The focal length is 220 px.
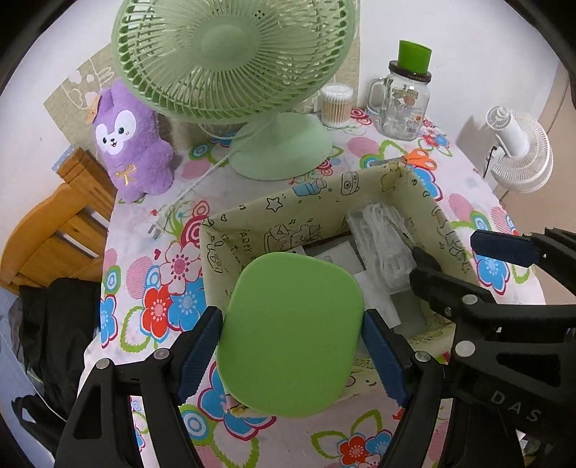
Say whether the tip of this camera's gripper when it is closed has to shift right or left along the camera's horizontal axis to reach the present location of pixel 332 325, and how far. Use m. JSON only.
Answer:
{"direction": "right", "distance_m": 0.022}

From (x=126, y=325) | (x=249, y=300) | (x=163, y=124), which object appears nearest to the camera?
(x=249, y=300)

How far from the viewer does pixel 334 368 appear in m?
0.100

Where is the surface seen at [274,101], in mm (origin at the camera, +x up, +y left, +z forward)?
(146, 16, 180)

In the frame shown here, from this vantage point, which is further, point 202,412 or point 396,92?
point 396,92

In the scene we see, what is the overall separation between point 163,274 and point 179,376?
23.8 cm

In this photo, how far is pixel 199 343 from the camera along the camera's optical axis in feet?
0.273

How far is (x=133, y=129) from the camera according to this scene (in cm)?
23.0

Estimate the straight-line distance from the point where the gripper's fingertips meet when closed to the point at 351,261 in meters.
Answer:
0.100

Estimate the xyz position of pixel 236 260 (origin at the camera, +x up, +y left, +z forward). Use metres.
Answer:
(-0.009, 0.053, 0.213)

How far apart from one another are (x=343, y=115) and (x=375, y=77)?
148mm

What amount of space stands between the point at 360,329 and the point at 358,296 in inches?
0.71

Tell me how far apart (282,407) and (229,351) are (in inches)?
1.62

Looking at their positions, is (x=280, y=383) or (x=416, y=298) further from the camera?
(x=416, y=298)

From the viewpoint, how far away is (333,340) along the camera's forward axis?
0.345 ft

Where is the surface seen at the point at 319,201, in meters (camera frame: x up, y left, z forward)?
(0.042, -0.025, 0.182)

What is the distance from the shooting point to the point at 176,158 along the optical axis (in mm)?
368

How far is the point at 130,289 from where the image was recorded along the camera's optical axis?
0.258m

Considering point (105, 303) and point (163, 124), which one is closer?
point (105, 303)

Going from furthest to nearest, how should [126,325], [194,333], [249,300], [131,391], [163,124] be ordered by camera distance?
[163,124] > [126,325] > [249,300] > [194,333] > [131,391]

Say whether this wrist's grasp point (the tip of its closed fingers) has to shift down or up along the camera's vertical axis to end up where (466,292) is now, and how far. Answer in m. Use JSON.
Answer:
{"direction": "up", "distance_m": 0.017}

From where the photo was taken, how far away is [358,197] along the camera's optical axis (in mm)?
190

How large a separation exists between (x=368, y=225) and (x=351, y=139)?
9.04 inches

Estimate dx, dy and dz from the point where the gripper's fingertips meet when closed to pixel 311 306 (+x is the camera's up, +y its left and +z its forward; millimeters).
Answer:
(6, -11, -19)

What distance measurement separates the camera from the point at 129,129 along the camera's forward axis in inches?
8.94

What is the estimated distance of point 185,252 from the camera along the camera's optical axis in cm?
27.3

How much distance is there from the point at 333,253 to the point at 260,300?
119 millimetres
